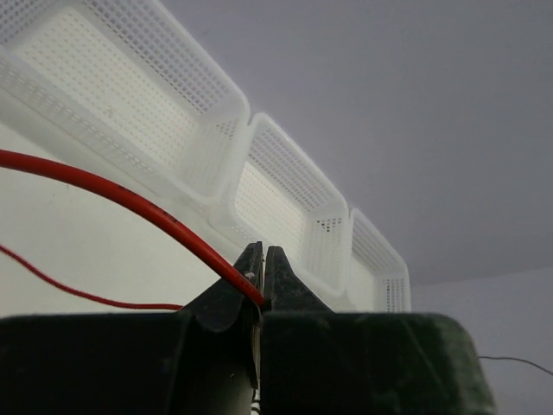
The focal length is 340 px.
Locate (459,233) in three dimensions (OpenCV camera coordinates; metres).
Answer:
(0.471, 0.054, 0.878)

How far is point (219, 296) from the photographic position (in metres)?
0.087

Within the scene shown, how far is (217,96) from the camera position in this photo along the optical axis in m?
0.619

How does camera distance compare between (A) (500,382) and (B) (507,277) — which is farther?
(B) (507,277)

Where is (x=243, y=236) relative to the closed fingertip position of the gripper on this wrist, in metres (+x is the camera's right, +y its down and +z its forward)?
(-0.054, 0.024, 0.418)

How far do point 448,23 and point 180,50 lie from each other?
420mm

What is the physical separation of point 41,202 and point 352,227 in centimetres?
63.1

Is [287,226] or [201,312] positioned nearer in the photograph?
[201,312]

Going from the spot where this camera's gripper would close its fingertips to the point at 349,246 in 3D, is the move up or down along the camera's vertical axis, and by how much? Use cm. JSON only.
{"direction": "down", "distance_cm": 6.5}

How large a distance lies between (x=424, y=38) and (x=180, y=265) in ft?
1.705

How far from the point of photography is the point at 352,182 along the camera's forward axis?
800 mm

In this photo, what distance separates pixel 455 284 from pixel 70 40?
113.0 cm

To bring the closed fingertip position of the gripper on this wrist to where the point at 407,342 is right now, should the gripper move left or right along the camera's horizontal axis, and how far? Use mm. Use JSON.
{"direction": "right", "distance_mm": 18}

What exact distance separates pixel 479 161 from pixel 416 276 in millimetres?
510

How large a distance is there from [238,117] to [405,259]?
0.698 m

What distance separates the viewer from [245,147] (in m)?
0.591

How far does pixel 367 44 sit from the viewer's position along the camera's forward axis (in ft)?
1.754

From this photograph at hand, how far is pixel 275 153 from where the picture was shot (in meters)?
0.722

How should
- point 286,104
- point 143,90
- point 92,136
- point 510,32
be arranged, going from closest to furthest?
point 92,136
point 510,32
point 143,90
point 286,104

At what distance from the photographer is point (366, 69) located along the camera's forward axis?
568 mm

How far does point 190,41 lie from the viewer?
552 mm

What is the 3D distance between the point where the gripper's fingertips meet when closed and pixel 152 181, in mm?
380

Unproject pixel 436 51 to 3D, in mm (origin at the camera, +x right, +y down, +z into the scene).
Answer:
(248, -252, 526)

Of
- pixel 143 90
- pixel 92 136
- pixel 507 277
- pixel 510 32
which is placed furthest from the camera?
pixel 507 277

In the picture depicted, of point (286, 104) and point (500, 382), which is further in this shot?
point (500, 382)

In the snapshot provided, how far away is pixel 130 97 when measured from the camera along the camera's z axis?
55.0cm

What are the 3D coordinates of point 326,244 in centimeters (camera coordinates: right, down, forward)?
(11.1, 7.5, 79.7)
